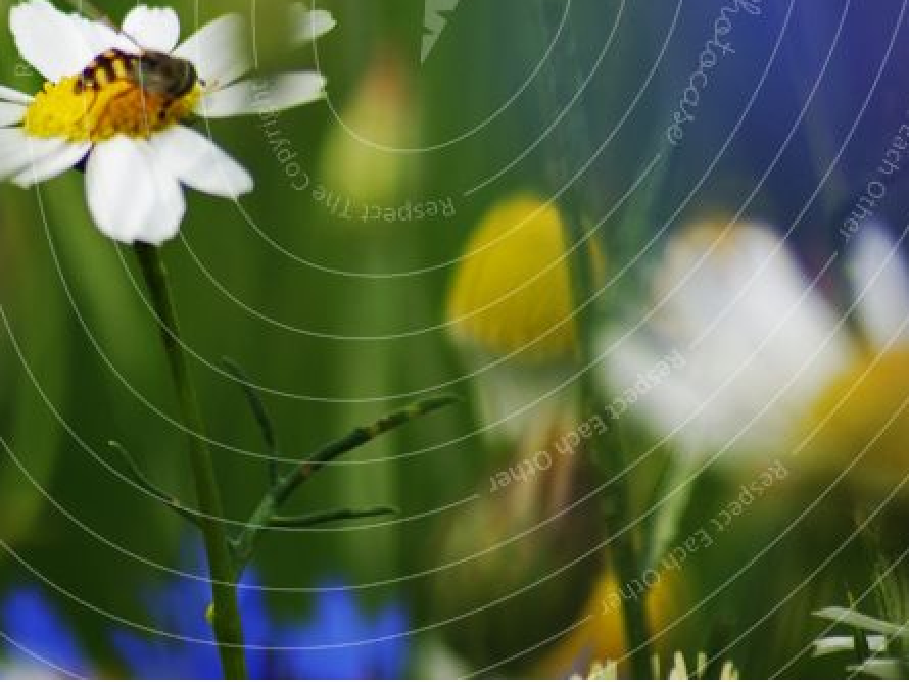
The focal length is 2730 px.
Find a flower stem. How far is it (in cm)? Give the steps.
Location: (201, 470)
Edge pixels: (152, 246), (242, 678)
Size in the image = √((242 - 152)² + (678 - 246)²) = 441 px
True size ≈ 2.5 cm
Depth = focal length · true size / size in the image = 2730 · 2.5 / 441 = 15.5 cm
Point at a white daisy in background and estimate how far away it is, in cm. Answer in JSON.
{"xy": [907, 370], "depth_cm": 15.2}
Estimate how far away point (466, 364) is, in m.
0.152
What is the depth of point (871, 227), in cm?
15.2
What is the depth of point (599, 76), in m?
0.152
